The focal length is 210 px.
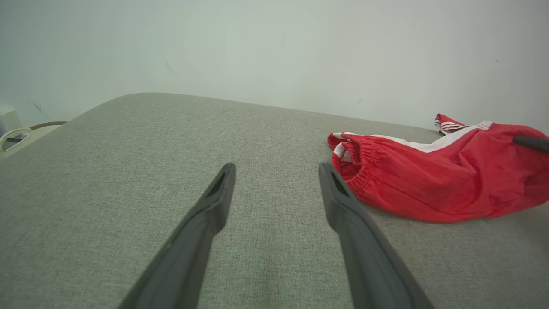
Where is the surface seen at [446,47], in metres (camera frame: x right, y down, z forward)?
(0.466, -0.275, 0.538)

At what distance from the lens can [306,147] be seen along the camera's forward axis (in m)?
0.294

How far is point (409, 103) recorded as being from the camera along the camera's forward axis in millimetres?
614

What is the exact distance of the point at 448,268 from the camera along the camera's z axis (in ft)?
0.593

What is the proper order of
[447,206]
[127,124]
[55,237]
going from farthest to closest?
[127,124] → [447,206] → [55,237]

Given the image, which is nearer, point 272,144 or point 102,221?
point 102,221

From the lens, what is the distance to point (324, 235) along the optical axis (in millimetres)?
188

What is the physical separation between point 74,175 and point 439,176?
1.202 feet

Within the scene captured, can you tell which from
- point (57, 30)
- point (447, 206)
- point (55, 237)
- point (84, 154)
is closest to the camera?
point (55, 237)

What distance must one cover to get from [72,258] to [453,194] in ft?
1.110

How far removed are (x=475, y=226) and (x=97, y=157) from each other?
0.434 metres

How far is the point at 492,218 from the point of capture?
233 millimetres

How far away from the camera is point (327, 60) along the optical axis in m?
0.550

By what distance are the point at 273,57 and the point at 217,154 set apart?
38.5 centimetres

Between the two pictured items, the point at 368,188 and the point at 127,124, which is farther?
the point at 127,124

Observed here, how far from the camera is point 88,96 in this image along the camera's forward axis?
57.9 cm

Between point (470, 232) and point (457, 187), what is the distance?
6.4 centimetres

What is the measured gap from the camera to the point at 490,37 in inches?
20.78

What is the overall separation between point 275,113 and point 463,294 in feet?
1.104

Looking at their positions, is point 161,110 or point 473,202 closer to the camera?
point 473,202

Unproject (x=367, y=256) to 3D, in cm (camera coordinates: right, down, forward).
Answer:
(2.9, 3.3, 6.3)

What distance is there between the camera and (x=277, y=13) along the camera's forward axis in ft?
1.628

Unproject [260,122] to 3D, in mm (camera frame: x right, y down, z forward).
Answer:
(-21, -43, 345)
